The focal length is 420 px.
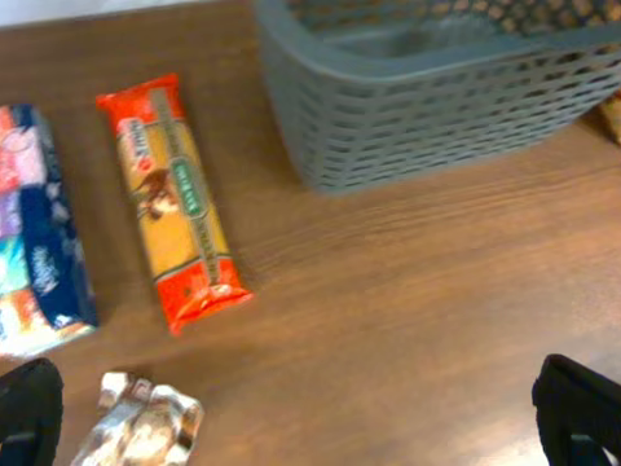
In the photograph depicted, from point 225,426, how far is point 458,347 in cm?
26.5

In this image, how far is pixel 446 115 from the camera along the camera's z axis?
353 millimetres

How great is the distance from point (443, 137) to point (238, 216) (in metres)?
0.245

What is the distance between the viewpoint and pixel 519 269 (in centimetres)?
50.9

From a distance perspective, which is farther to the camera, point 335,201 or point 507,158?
point 507,158

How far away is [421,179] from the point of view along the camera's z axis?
0.540 metres

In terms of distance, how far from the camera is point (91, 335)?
1.445ft

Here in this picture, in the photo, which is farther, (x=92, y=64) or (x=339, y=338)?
(x=92, y=64)

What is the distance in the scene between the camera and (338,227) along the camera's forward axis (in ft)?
1.663

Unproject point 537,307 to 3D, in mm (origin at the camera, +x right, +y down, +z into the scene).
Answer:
(273, 90, 494)

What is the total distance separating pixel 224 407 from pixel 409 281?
0.244m

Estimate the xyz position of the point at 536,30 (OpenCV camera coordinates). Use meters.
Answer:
(0.292, -0.262, 0.530)

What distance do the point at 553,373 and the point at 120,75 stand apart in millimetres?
603

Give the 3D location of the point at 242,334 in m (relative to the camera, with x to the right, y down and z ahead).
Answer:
(-0.072, 0.109, 0.454)

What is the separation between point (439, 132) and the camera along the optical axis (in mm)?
390

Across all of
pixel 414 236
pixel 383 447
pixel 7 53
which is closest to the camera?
pixel 383 447

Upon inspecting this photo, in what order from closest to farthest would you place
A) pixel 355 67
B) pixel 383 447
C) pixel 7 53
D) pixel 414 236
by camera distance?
pixel 355 67
pixel 383 447
pixel 414 236
pixel 7 53

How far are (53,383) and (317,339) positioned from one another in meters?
0.381

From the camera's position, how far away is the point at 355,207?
20.38 inches

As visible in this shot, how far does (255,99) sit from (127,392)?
1.247ft

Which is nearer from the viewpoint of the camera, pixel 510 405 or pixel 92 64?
pixel 510 405

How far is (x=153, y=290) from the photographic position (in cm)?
46.2

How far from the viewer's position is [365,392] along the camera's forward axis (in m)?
0.444
